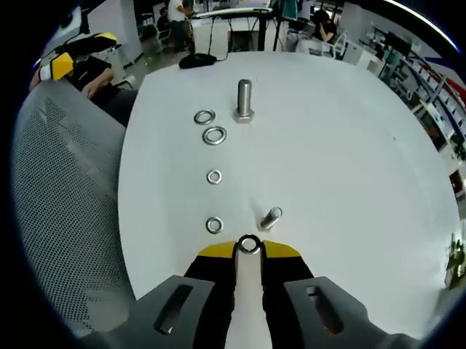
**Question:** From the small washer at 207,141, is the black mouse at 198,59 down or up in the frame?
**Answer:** up

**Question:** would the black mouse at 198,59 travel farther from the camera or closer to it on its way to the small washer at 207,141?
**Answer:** closer

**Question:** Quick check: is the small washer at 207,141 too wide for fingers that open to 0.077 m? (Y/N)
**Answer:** N

